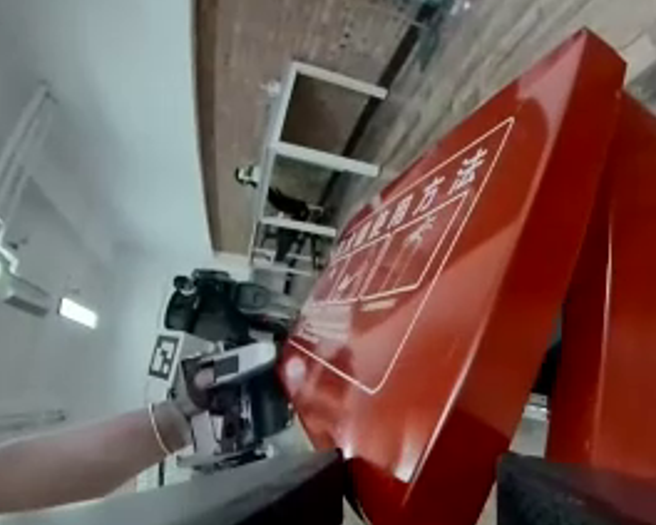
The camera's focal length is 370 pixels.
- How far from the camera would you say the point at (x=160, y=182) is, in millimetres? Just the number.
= 4239
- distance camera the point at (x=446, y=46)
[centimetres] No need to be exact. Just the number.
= 170
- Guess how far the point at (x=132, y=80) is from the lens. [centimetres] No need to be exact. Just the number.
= 277
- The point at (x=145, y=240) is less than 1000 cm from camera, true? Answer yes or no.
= Yes.
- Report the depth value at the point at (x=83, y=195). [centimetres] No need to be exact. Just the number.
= 470
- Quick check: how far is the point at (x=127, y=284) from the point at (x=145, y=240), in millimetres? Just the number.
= 787
